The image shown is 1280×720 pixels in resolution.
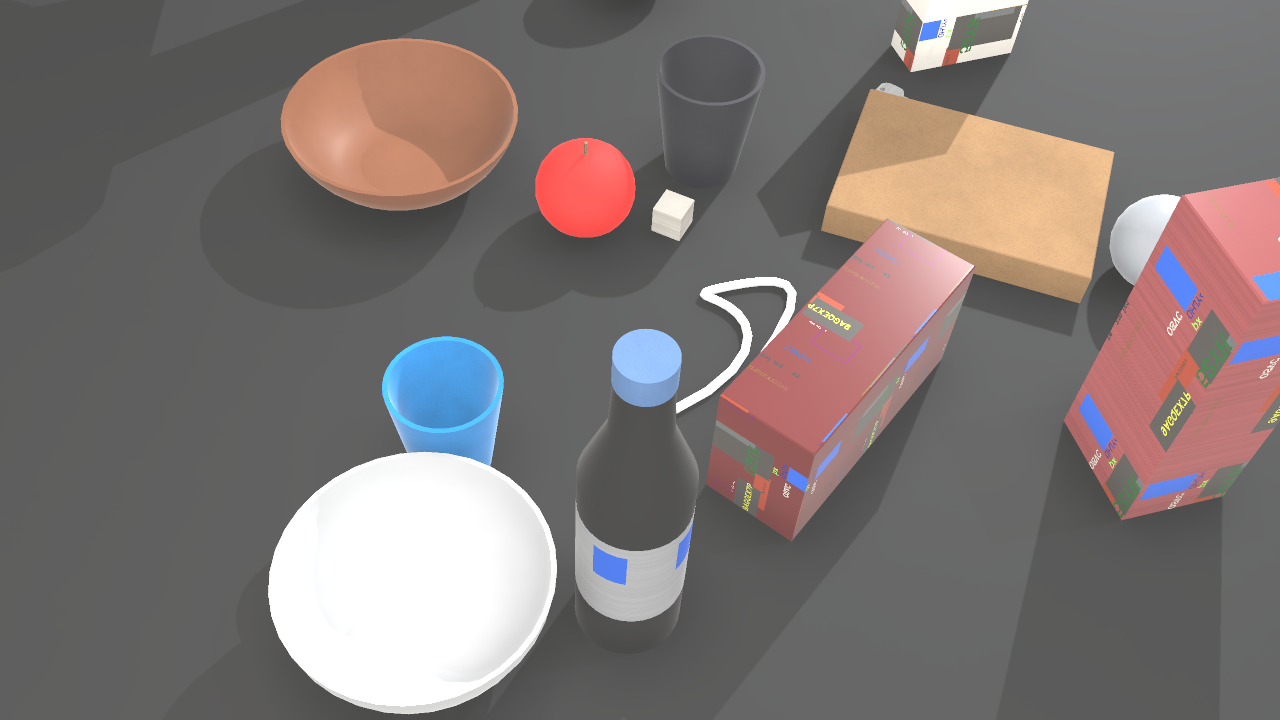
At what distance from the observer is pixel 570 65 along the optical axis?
1.03m

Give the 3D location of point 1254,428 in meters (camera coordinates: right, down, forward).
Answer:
(0.350, 0.039, 0.735)

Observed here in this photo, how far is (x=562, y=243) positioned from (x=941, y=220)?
0.872ft

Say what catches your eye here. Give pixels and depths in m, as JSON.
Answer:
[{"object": "bottle", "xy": [635, 502], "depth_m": 0.601}, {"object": "box", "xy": [835, 377], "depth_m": 0.727}]

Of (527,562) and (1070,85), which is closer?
(527,562)

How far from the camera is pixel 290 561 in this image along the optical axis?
0.69 metres

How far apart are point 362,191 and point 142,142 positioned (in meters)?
0.21

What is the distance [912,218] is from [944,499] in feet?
0.70

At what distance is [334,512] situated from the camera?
71.8 cm

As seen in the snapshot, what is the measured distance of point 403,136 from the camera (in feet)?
3.15

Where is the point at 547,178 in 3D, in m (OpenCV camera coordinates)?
(-0.063, -0.123, 0.872)

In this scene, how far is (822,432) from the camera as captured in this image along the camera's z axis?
703 millimetres

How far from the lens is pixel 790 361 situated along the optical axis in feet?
2.40

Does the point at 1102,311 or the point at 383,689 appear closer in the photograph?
the point at 383,689

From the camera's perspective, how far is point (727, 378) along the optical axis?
2.739 ft

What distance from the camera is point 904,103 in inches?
38.39

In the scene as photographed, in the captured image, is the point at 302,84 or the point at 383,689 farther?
the point at 302,84

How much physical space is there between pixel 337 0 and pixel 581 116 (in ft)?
0.80
